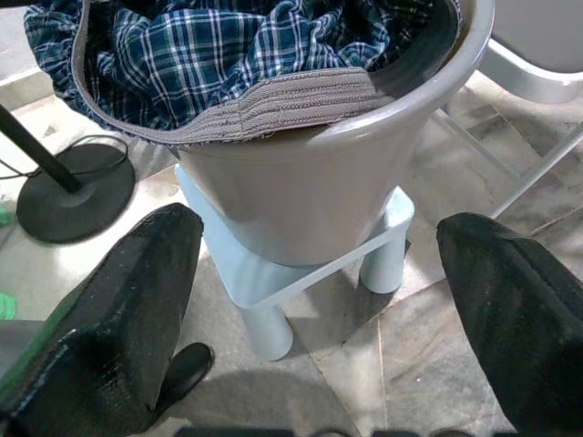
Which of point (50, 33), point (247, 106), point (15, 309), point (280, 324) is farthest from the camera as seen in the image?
point (15, 309)

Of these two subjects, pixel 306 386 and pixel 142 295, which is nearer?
pixel 142 295

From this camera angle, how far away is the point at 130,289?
0.212 feet

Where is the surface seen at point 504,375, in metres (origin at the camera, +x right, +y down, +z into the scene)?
(0.043, 0.033, 0.075)

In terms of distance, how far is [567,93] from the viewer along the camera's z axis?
0.470m

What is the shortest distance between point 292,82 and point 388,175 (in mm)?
149

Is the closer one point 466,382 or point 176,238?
point 176,238

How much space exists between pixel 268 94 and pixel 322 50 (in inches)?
1.80

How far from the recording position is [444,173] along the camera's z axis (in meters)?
0.895

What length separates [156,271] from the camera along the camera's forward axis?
0.072m

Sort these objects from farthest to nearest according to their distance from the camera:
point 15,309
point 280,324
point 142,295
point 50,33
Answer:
point 15,309
point 280,324
point 50,33
point 142,295

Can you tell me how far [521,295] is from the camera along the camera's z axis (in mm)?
68

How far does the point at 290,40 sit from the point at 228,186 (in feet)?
0.395

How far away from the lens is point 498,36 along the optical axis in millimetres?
496

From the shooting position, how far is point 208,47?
0.225 metres

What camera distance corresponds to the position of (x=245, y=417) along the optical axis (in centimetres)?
67.9

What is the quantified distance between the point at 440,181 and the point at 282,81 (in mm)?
760

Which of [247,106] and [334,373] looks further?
[334,373]

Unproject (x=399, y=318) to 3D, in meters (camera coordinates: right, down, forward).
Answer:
(0.214, 0.206, 0.733)

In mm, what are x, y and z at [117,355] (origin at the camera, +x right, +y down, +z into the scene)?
(-29, 23, 61)

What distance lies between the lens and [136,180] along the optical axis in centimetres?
96.3

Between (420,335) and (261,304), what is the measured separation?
36.7cm

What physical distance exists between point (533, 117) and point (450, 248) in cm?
106.4
